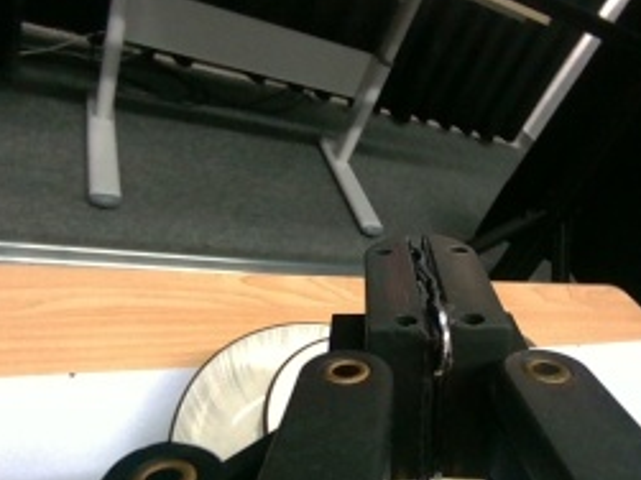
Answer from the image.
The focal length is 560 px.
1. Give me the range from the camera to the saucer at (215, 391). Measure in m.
0.274 meters
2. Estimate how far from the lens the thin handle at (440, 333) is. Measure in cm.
8.4 centimeters
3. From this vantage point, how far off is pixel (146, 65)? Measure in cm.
195.3 centimeters
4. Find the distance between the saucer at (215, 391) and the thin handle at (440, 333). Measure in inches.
8.3 inches
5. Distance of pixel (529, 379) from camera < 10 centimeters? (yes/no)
Yes
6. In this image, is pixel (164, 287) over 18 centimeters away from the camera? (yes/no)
Yes
